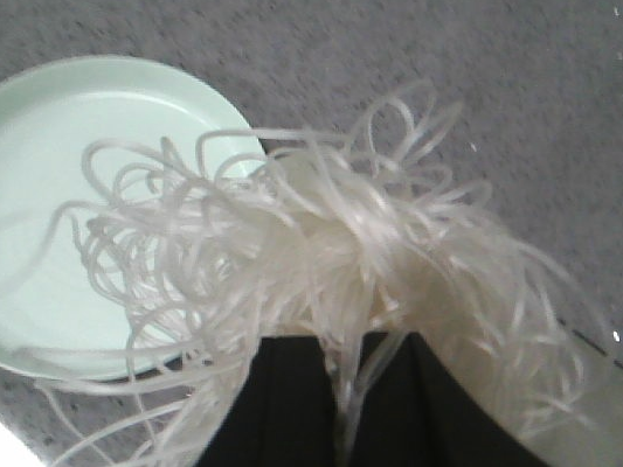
Of the surface at 307,418 and the surface at 53,51, which sits deeper in the scene?
A) the surface at 53,51
B) the surface at 307,418
A
Which lies at the greater depth: the surface at 525,116 or the surface at 351,352?
A) the surface at 351,352
B) the surface at 525,116
B
Compared with the surface at 214,319, is the surface at 98,415 closer to the camera?
A) Yes
B) No
B
please estimate depth for the surface at 334,91
A) 25.5 inches
B) 14.9 inches
C) 43.8 inches
D) 75.3 inches
B
I want to know how far the surface at 53,51 is from the surface at 334,91.
A) 7.1 inches
B) 12.0 inches
A
